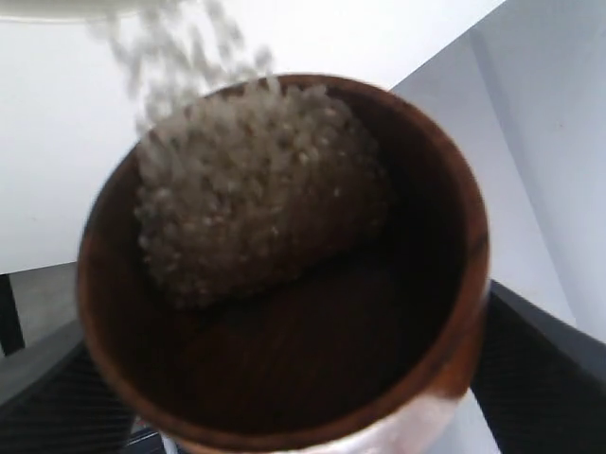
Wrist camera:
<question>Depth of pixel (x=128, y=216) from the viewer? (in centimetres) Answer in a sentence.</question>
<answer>The distance from the camera to pixel (x=128, y=216) is 10 centimetres.</answer>
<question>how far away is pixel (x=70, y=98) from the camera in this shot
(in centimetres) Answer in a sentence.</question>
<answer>The distance from the camera to pixel (x=70, y=98) is 25 centimetres.</answer>
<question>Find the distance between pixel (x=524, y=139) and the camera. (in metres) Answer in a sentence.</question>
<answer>The z-distance from the camera to pixel (x=524, y=139) is 0.49 metres.</answer>
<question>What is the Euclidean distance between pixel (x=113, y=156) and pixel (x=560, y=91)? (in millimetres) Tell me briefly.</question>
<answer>Straight-line distance, pixel (x=113, y=156) to pixel (x=560, y=91): 414 millimetres.</answer>
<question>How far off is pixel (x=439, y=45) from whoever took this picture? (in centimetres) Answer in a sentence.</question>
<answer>Seen from the camera, pixel (x=439, y=45) lies at a depth of 35 centimetres.</answer>
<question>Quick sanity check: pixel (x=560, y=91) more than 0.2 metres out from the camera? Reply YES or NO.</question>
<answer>YES.</answer>
